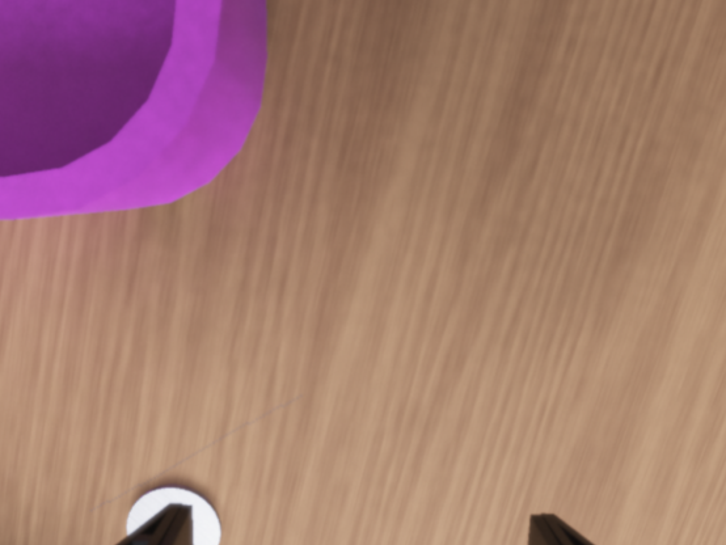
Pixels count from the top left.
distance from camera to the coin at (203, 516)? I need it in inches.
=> roughly 5.4 inches
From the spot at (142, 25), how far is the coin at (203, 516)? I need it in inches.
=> roughly 4.8 inches
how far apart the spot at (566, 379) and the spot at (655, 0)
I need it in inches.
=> roughly 3.5 inches
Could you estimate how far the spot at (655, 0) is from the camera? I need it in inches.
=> roughly 4.9 inches
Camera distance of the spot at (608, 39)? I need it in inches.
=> roughly 4.9 inches
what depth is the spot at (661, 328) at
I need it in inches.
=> roughly 5.3 inches
